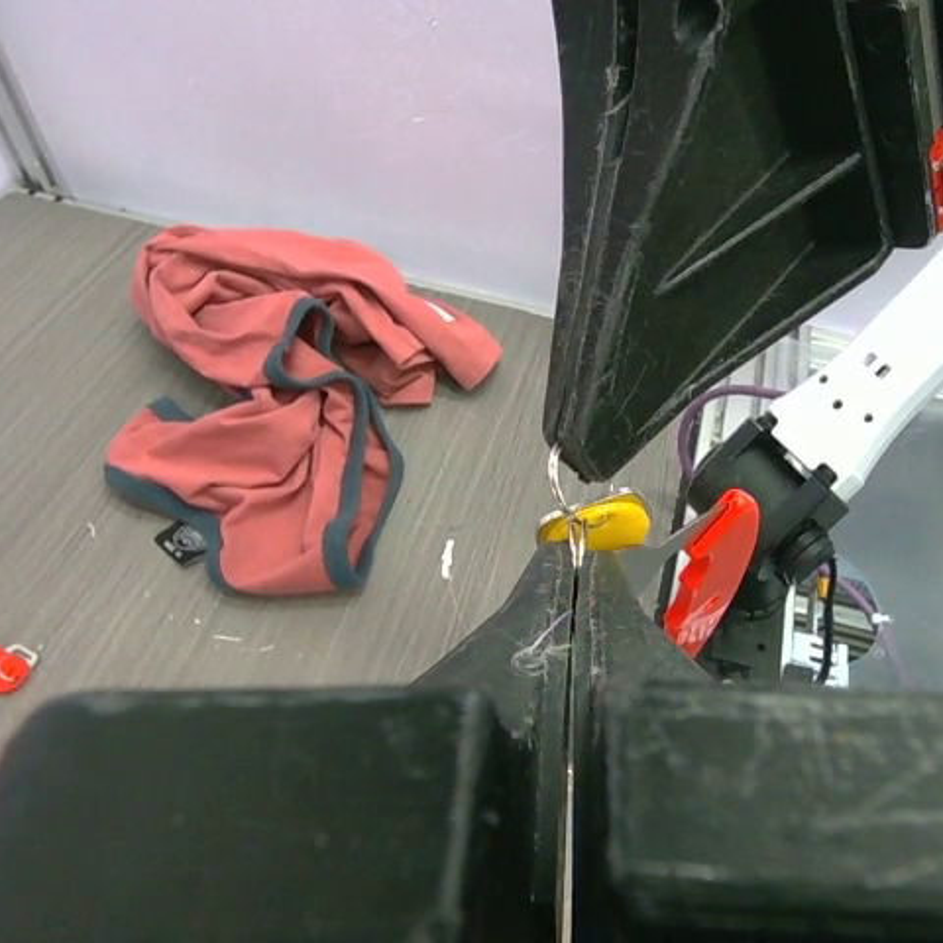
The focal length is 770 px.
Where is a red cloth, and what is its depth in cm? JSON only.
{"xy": [260, 472], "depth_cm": 54.3}
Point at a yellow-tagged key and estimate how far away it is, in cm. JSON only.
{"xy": [617, 519], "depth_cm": 15.2}
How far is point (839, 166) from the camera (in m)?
0.144
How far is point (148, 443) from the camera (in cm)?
55.5
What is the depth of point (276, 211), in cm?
77.2
